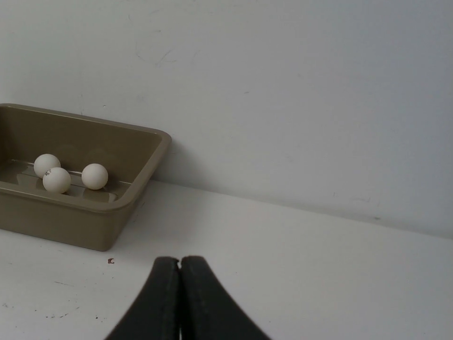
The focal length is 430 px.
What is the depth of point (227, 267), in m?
0.536
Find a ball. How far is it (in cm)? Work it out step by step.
Position in the image: (94, 174)
Edge pixels: (81, 176), (107, 176)
Size in the image = 107 - 81 = 26 px
Actual size ≈ 3.9 cm
Distance from the camera = focal length · actual size / size in the image = 430 · 3.9 / 26 = 64.5 cm
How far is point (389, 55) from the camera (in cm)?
52.9
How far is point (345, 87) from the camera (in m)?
0.562
